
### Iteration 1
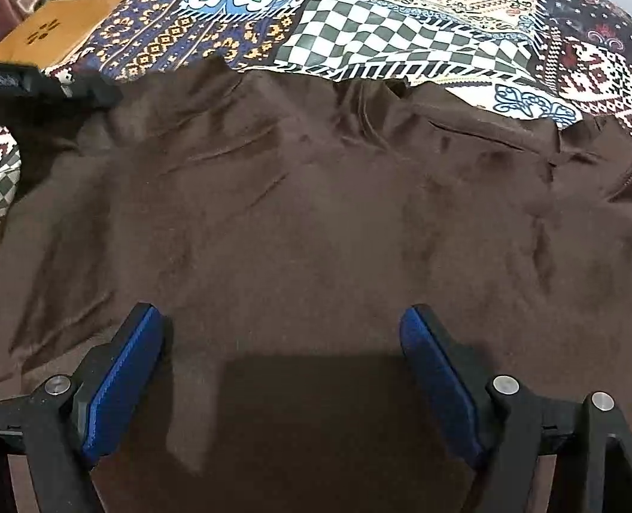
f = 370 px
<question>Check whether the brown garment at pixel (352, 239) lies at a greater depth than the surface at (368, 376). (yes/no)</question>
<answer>yes</answer>
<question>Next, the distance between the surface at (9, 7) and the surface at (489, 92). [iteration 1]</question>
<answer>173.4 centimeters</answer>

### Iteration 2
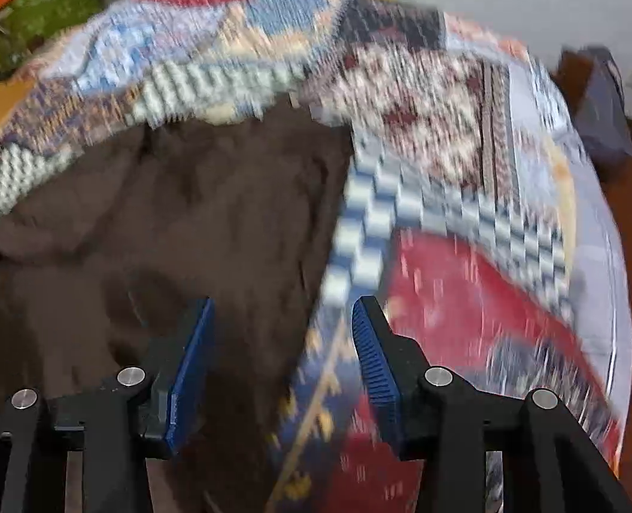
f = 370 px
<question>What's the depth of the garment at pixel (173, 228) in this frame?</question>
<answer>20.9 centimeters</answer>
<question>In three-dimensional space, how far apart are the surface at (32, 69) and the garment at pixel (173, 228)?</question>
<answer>86.0 centimeters</answer>
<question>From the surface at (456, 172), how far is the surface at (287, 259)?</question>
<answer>19.0 centimeters</answer>

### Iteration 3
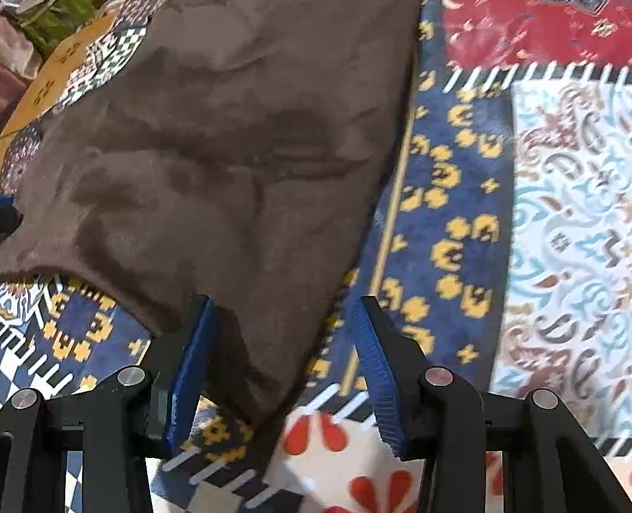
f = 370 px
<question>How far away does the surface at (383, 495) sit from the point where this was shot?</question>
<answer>9.8 centimeters</answer>
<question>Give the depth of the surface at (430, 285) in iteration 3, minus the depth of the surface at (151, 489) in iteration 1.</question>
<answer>3.5 centimeters</answer>
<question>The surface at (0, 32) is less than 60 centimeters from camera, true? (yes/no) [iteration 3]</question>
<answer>no</answer>

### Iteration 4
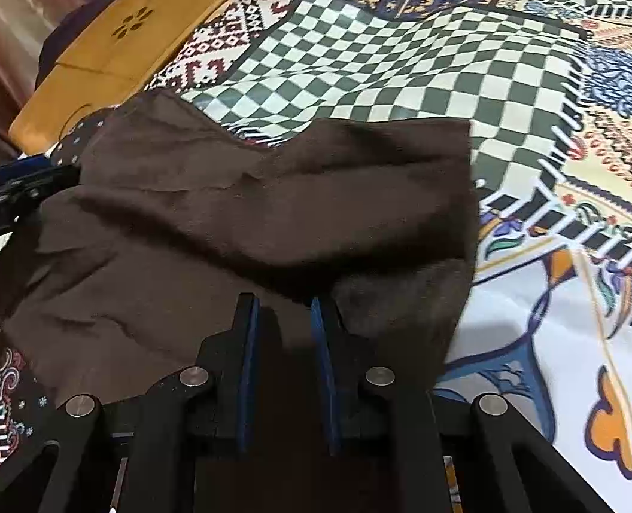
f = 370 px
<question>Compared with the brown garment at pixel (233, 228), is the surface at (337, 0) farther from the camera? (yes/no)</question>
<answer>yes</answer>
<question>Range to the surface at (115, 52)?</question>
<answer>42.5 centimeters</answer>
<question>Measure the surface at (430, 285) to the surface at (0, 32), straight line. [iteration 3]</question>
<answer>215.6 centimeters</answer>
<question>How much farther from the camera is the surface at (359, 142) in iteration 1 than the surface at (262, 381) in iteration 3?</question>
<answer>5.0 centimeters</answer>
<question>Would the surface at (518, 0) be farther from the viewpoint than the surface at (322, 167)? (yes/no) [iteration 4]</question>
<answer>yes</answer>
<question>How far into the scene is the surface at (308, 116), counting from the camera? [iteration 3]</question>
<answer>16.1 centimeters</answer>
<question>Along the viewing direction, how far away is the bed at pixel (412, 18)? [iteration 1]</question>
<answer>26.1 centimeters</answer>
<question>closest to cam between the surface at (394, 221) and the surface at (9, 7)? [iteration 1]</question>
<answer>the surface at (394, 221)</answer>
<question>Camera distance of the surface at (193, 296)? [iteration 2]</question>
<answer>17.5 centimeters</answer>
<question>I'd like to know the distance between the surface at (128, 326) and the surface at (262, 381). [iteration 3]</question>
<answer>5.4 centimeters</answer>
